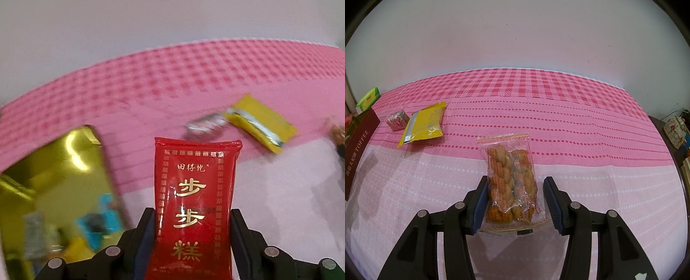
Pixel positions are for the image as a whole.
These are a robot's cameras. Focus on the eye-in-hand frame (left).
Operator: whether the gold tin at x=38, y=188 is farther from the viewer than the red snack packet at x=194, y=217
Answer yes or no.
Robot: yes
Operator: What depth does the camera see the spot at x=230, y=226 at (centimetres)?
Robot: About 9.6 cm from the camera.
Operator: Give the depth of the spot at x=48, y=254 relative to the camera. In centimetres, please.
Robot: It's roughly 14.8 cm from the lens.
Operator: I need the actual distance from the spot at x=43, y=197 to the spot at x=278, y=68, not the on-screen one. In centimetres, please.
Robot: It's about 46.6 cm.
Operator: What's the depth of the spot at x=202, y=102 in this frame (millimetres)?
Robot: It's about 299 mm away.
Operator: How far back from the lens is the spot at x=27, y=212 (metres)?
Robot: Maybe 0.214 m.
